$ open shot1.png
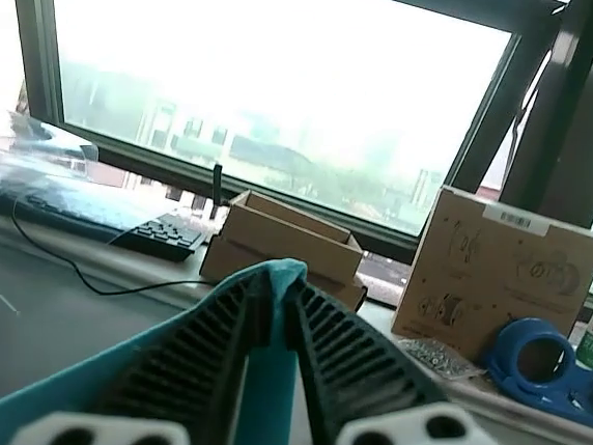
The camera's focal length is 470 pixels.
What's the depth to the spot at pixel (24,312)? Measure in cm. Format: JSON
{"estimate_cm": 54.9}
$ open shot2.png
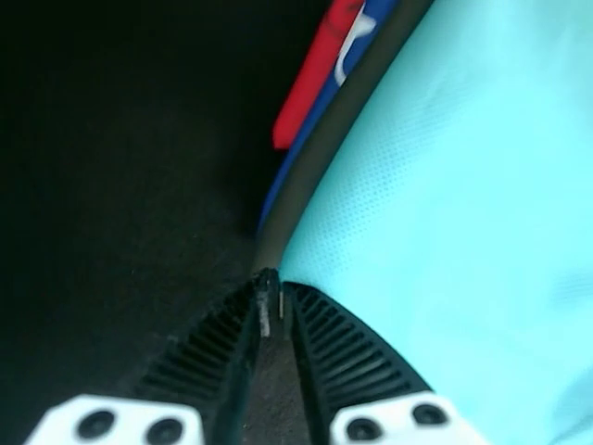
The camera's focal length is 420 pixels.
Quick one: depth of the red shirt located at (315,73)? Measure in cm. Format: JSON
{"estimate_cm": 19.1}
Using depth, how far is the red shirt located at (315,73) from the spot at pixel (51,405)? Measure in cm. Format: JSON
{"estimate_cm": 21.5}
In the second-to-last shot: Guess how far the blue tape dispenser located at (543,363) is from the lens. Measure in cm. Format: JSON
{"estimate_cm": 56.7}
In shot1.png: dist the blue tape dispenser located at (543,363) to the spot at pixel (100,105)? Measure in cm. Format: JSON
{"estimate_cm": 87.4}
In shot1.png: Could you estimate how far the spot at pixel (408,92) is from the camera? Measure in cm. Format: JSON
{"estimate_cm": 85.4}
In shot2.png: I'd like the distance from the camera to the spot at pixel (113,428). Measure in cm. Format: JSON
{"estimate_cm": 7.3}
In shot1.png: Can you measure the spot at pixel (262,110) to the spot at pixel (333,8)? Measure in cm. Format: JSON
{"estimate_cm": 22.4}
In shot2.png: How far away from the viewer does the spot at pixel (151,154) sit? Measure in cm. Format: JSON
{"estimate_cm": 20.5}
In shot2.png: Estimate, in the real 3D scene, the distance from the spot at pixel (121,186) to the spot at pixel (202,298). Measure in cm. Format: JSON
{"estimate_cm": 6.9}
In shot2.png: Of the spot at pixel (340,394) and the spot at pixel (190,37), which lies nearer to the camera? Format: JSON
{"estimate": "spot at pixel (340,394)"}
